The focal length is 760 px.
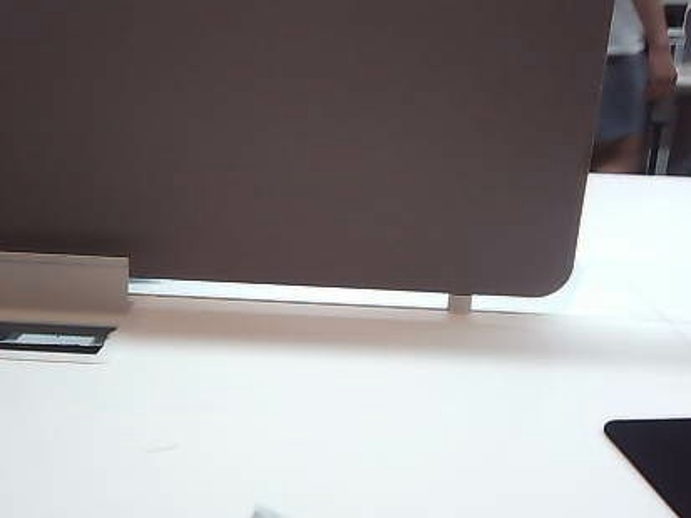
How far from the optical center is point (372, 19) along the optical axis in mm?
663

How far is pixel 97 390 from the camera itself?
574 millimetres

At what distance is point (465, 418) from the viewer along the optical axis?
0.562 m

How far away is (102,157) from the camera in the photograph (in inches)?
27.71

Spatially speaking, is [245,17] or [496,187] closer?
[245,17]

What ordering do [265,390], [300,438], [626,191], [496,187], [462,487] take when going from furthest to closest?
[626,191] > [496,187] > [265,390] > [300,438] > [462,487]

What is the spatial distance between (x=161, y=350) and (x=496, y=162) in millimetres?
345

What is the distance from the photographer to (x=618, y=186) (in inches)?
55.74

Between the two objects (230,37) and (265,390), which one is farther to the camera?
(230,37)

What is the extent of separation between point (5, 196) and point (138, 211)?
0.414 feet

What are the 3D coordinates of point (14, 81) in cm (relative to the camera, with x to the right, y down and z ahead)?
(-29.9, -16.1, 68.0)

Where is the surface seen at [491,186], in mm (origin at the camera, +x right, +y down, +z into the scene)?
(135, -68, 713)

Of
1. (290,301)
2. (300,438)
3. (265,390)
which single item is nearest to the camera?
(300,438)

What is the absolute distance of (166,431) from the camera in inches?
20.52

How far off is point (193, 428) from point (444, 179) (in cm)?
33.1

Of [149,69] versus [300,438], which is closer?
[300,438]

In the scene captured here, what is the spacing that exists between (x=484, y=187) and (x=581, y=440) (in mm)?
262

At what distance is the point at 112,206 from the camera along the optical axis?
0.720 metres

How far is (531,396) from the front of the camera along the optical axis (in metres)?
0.603

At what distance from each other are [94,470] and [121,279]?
0.867ft

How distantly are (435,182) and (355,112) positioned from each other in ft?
0.327

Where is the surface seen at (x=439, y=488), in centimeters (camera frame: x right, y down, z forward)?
(5.8, 14.3, 47.5)

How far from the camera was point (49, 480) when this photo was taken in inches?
18.20
